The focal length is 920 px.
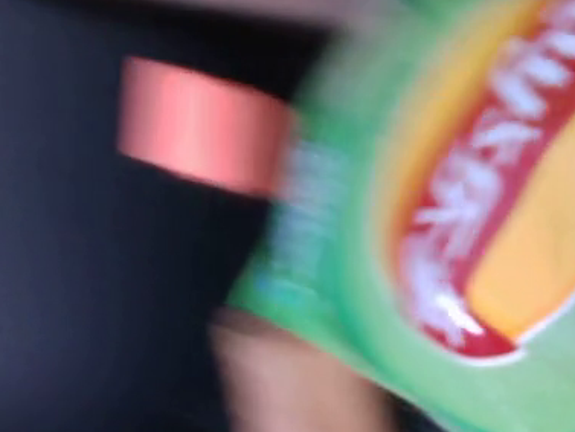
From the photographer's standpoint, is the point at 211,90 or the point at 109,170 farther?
the point at 109,170

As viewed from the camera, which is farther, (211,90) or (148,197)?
(148,197)

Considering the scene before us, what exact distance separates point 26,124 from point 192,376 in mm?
149

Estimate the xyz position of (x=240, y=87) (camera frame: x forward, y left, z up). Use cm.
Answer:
(36.2, 1.8, 5.0)

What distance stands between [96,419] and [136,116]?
0.14 metres

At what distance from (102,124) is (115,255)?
2.38 inches

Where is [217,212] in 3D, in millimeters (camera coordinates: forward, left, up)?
(400, 30, 1)

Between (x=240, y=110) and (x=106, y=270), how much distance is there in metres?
0.12

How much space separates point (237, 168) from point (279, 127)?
2.3 centimetres

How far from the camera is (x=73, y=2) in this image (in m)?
0.44

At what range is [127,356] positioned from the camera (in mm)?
424

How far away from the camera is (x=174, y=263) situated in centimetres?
41.3

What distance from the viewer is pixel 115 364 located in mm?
427

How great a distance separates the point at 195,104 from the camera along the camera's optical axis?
1.200 feet

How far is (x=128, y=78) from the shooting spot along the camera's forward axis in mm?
423

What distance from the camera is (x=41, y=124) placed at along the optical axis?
44.8 centimetres

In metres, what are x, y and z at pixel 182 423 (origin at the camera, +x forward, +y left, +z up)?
(0.405, 0.046, -0.091)

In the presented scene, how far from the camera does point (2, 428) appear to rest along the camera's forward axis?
0.46 m

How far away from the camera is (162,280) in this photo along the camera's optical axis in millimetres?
417

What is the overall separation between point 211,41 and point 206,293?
0.355 feet
